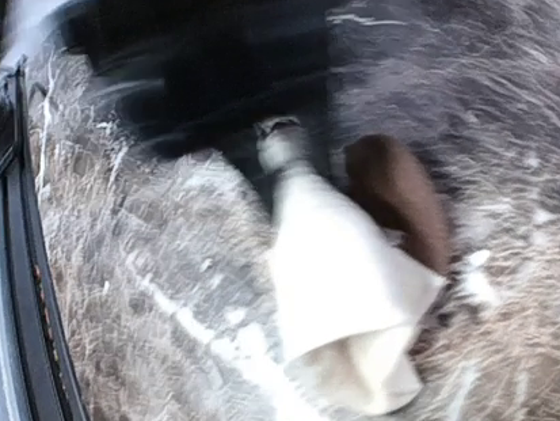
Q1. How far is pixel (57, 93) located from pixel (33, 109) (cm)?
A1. approximately 5 cm

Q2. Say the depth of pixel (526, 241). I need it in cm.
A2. approximately 13 cm

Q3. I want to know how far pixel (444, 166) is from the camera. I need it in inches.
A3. approximately 6 in

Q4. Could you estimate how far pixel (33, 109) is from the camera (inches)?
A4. approximately 18 in

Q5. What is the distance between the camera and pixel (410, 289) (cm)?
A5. approximately 13 cm

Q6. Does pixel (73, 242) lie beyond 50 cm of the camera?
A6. nope

